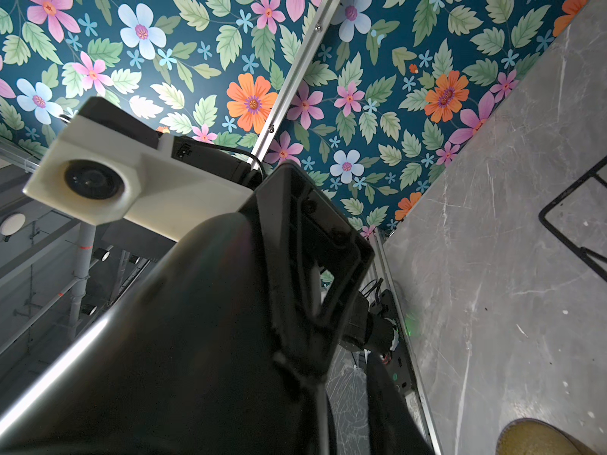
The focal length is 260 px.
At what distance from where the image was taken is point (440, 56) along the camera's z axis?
50.7 cm

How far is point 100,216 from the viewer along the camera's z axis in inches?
5.27

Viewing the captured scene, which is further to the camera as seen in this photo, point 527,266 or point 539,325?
point 527,266

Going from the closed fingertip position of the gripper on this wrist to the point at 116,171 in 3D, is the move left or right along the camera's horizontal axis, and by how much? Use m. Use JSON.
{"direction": "left", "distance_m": 0.092}

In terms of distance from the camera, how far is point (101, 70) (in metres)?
0.592

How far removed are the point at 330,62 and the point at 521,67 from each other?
418 mm

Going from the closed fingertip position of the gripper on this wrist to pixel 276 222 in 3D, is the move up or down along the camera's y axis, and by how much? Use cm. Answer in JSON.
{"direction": "up", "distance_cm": 4.9}

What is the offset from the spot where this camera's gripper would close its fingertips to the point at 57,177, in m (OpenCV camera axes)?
(-0.114, -0.068, 0.026)

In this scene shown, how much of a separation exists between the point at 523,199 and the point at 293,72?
1.537 ft

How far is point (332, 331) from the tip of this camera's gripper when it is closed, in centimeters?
1.3

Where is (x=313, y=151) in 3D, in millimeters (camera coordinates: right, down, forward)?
(29, -182, 641)

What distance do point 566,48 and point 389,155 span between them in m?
0.359

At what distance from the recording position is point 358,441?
0.461 metres

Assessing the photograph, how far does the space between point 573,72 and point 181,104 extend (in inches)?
29.69

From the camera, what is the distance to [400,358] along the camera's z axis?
44.6 cm

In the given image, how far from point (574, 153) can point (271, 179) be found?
1.456ft

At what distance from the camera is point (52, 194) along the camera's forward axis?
0.406 feet

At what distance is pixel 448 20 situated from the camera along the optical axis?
0.473 metres

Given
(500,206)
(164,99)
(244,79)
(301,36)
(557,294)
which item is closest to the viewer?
(557,294)

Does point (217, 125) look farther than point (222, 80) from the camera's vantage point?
Yes

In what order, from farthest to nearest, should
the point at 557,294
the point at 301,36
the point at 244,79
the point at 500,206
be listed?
the point at 244,79 → the point at 301,36 → the point at 500,206 → the point at 557,294

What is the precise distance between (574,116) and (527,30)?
0.272 m

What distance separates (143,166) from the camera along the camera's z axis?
0.415 feet

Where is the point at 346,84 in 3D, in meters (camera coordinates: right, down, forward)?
(0.099, -0.301, 0.556)

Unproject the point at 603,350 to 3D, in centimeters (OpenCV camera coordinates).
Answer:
(29.5, 11.5, 22.1)

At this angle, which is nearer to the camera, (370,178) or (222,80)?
(222,80)

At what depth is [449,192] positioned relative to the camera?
0.510 meters
